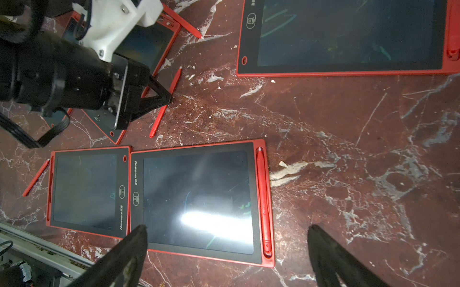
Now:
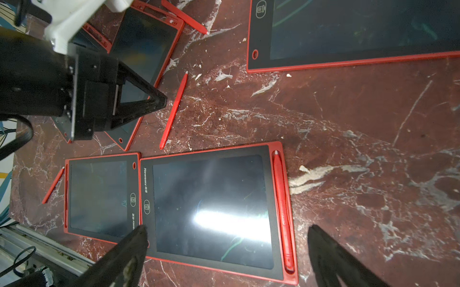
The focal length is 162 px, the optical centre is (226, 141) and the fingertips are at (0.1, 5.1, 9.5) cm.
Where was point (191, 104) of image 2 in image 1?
[183, 102]
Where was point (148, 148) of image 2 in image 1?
[139, 142]
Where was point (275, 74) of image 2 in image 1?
[261, 79]
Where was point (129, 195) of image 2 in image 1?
[118, 188]
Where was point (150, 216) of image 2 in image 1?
[138, 208]
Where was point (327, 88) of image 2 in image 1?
[305, 94]
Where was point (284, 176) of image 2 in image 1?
[266, 170]
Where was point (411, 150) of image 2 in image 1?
[369, 149]
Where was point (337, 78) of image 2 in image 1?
[313, 86]
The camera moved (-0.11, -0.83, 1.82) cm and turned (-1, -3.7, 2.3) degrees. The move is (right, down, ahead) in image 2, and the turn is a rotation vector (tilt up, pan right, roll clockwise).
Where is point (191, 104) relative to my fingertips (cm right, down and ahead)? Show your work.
Match in image 1: (183, 102)
Lens distortion: small
With the camera's turn undone = (183, 102) rotated by (1, 3.7, -2.3) degrees = (192, 101)
Disparity in y = 101 − 104 = -3 px, too small to triangulate
Depth ≈ 23.7 cm
Right of the camera ≈ -5.1 cm
Down from the camera ≈ -5.1 cm
Offset = (right, down, depth) − fingertips = (-5.1, -5.1, 23.7) − (0.1, 5.1, 9.5) = (-5.2, -10.2, 14.2) cm
Between the fingers? no
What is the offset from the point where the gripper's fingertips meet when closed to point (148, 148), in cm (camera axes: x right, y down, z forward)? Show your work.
Match in image 1: (139, 142)
Lens distortion: small
With the camera's turn undone = (139, 142) rotated by (1, 3.7, -2.3) degrees = (152, 142)
Disparity in y = 142 − 148 = -6 px, too small to triangulate
Depth ≈ 26.5 cm
Right of the camera = (x − centre x) × depth / focal length = (148 − 226) × 26.5 / 162 = -12.8 cm
Down from the camera = (y − centre y) × depth / focal length = (148 − 141) × 26.5 / 162 = 1.1 cm
Offset = (right, down, depth) − fingertips = (-12.8, 1.1, 26.5) − (0.1, 5.1, 9.5) = (-12.9, -4.0, 17.0) cm
Between the fingers? no
